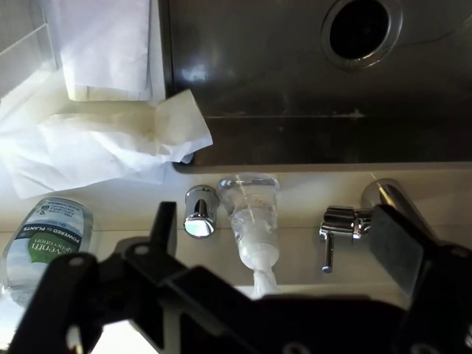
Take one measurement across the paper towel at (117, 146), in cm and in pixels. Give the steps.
Actual size: about 22.8 cm
Edges: (6, 167), (208, 129)
Apparent size = sqrt((208 - 6)^2 + (167 - 129)^2) = 206 px
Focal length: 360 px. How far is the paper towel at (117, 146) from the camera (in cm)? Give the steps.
Distance from the camera = focal length * actual size / apparent size = 360 * 22.8 / 206 = 39.8 cm
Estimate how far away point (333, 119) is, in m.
0.60
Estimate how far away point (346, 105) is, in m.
0.60
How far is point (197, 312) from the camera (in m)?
0.08
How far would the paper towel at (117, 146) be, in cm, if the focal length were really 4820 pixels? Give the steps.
Distance from the camera = focal length * actual size / apparent size = 4820 * 22.8 / 206 = 533.5 cm
